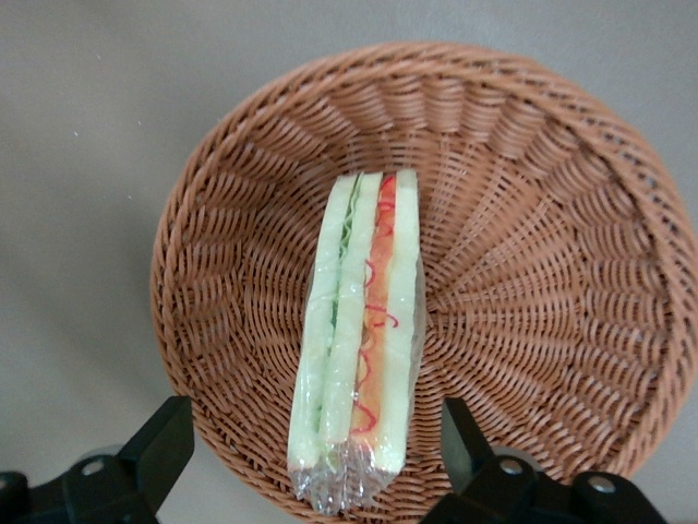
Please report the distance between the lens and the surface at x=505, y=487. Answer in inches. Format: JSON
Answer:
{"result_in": 4}
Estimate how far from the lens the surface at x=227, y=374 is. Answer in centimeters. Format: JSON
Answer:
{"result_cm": 28}
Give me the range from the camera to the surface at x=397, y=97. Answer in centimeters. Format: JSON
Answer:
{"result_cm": 21}
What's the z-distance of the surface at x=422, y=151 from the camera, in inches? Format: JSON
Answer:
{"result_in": 9}
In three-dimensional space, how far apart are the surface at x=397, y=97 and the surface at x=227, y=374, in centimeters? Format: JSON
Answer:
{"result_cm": 20}
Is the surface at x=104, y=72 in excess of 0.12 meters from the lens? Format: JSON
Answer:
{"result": true}
